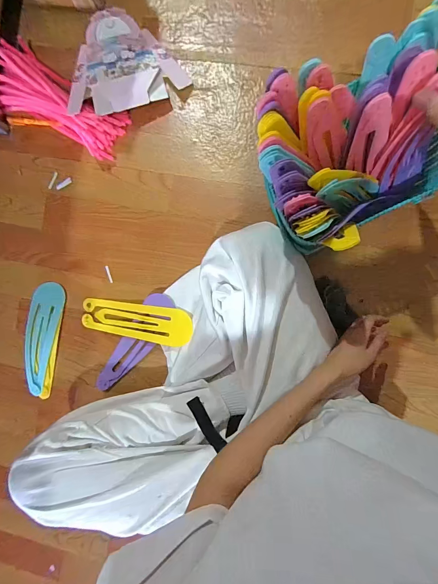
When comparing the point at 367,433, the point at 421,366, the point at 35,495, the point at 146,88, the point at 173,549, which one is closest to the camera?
the point at 173,549

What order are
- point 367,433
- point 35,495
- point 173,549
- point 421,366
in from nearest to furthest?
point 173,549 → point 367,433 → point 35,495 → point 421,366

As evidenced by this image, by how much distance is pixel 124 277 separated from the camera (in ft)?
2.154

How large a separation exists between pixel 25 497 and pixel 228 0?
98.3cm

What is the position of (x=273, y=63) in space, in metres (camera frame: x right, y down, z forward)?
(0.111, -0.447, 0.606)

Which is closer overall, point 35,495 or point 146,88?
point 35,495

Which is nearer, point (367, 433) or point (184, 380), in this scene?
point (367, 433)

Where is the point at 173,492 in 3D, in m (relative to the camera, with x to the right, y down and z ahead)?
(-0.074, 0.333, 0.464)

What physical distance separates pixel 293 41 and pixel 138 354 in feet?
2.325

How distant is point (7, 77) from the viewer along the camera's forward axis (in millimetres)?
676

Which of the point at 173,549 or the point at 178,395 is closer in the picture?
the point at 173,549

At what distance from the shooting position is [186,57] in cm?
64.4

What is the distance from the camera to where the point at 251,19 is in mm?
619

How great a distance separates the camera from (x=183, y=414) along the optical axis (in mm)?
542

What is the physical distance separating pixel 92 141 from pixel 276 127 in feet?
1.454

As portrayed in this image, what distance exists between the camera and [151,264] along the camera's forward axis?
647 millimetres

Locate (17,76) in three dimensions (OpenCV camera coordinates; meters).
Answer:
(-0.417, -0.445, 0.672)

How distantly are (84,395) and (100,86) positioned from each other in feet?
2.155

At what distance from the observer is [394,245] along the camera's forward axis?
559 mm

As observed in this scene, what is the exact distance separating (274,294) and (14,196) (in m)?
0.637

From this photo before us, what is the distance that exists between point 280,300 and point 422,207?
0.341 metres

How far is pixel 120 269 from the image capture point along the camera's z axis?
0.654 metres

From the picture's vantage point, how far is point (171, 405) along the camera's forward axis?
1.798 feet
